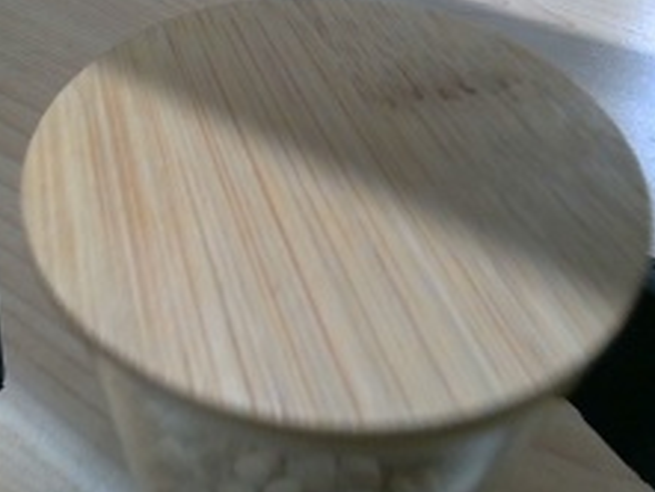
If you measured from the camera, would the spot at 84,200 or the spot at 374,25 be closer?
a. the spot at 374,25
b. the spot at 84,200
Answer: b. the spot at 84,200
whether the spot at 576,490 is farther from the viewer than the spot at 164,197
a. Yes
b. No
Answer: a. Yes
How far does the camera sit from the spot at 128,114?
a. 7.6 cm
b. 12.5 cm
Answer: a. 7.6 cm
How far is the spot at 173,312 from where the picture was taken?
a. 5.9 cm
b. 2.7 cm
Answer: a. 5.9 cm
